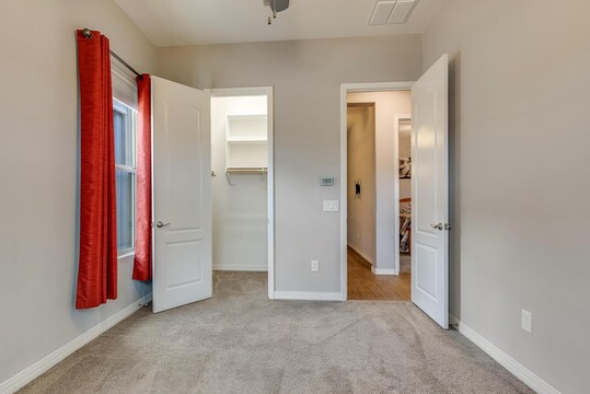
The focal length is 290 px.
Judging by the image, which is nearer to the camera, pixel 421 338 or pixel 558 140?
pixel 558 140

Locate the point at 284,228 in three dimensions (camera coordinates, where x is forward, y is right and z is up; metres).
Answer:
(3.21, -0.13, -0.35)

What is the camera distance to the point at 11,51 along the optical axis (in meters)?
1.55

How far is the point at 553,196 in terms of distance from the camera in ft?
5.40

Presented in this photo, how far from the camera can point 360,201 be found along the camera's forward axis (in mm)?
5500

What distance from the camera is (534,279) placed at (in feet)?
5.78

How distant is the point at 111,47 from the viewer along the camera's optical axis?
7.94 ft

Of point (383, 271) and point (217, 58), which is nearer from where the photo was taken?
point (217, 58)

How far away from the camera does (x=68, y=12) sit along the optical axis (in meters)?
1.97

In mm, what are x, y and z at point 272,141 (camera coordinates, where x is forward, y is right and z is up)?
(3202, -265, 601)

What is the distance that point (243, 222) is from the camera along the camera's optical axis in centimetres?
440

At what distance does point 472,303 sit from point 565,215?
3.48 ft

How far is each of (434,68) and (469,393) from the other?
2439 millimetres

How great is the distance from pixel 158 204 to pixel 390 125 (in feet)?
11.0

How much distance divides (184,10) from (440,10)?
2347mm

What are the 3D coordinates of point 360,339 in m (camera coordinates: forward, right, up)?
(2.28, 0.50, -1.12)

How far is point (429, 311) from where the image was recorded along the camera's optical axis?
8.93 ft

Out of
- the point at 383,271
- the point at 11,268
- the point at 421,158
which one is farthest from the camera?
the point at 383,271

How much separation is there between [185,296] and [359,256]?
350 cm

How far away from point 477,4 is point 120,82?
2954 millimetres

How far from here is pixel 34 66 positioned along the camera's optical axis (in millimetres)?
1693

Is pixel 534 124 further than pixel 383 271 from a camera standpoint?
No

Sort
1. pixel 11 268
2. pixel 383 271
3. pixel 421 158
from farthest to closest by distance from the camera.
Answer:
pixel 383 271, pixel 421 158, pixel 11 268
